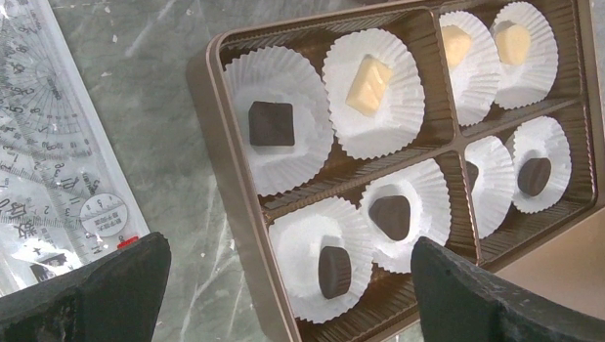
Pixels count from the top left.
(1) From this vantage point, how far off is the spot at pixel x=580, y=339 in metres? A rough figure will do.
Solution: Roughly 0.06 m.
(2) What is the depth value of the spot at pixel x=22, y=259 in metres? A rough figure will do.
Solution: I'd say 0.22 m.
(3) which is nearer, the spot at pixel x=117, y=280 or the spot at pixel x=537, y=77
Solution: The spot at pixel x=117, y=280 sits closer.
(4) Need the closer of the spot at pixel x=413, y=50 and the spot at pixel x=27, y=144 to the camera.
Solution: The spot at pixel x=27, y=144, it seems.
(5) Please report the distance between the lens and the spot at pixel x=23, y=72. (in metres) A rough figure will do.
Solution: 0.22 m.
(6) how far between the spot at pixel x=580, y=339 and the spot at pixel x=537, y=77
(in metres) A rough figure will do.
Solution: ~0.38 m
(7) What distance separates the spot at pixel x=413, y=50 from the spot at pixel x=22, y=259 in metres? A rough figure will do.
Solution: Roughly 0.28 m in a straight line.
